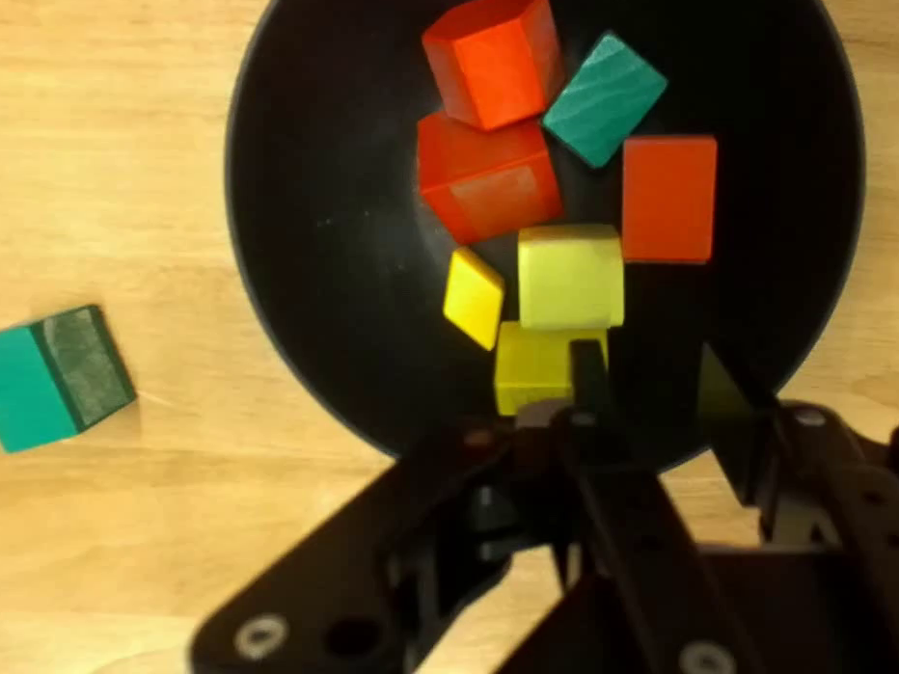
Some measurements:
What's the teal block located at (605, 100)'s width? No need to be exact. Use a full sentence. Width-wise, the teal block located at (605, 100) comes in at 3 centimetres.
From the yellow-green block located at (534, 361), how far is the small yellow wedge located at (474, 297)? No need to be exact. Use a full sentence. Between the yellow-green block located at (534, 361) and the small yellow wedge, the distance is 4 centimetres.
